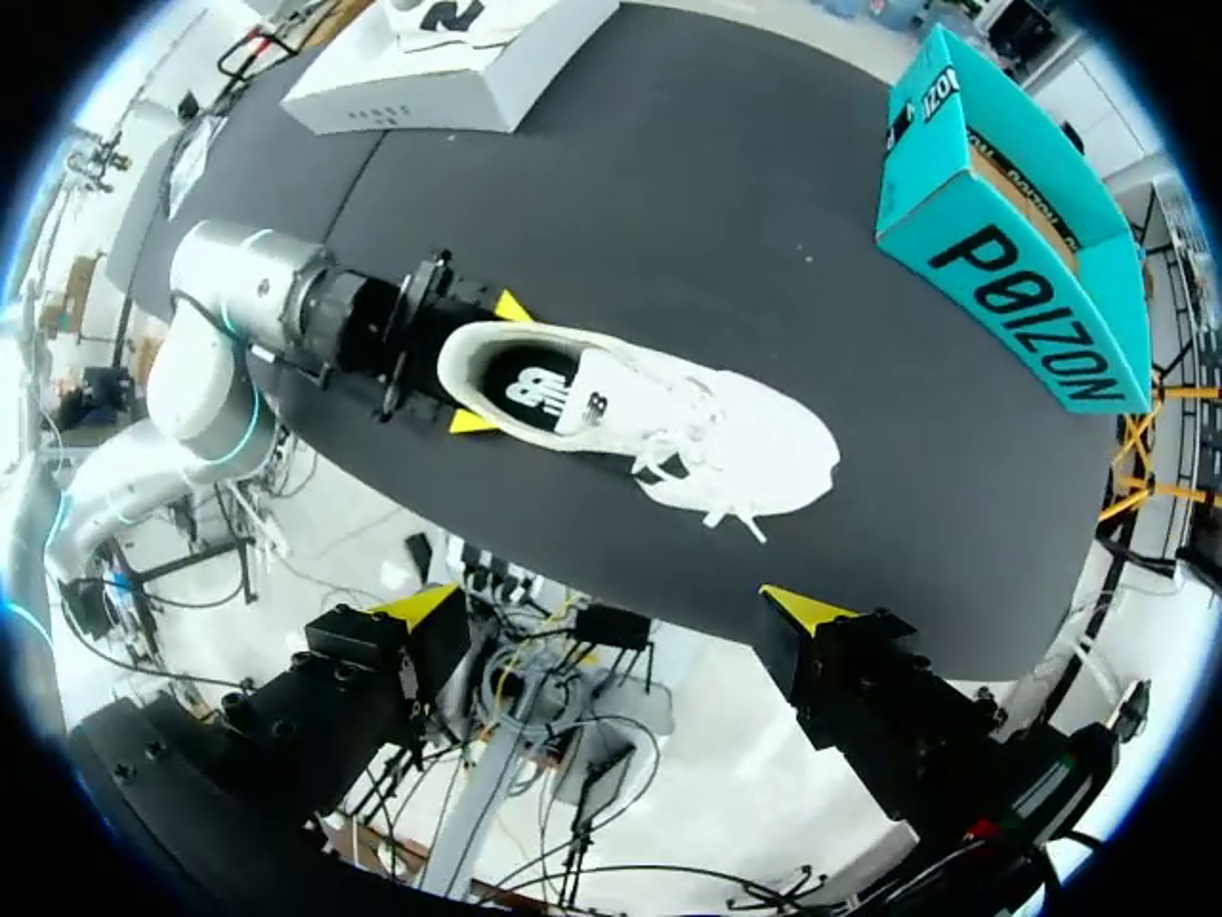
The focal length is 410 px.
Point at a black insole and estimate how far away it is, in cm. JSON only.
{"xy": [527, 377], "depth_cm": 29.6}
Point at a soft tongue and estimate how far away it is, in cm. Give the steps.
Location: (638, 409)
Endpoints: (569, 388), (666, 422)
Apparent size = √((666 - 569)² + (422 - 388)²) = 103 px
Real size ≈ 5.9 cm
Distance = focal length · real size / apparent size = 410 · 5.9 / 103 = 23.5 cm
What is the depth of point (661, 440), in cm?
23.6
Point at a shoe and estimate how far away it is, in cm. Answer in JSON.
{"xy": [718, 444], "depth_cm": 24.4}
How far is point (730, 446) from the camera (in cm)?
24.6
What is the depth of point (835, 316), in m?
0.305
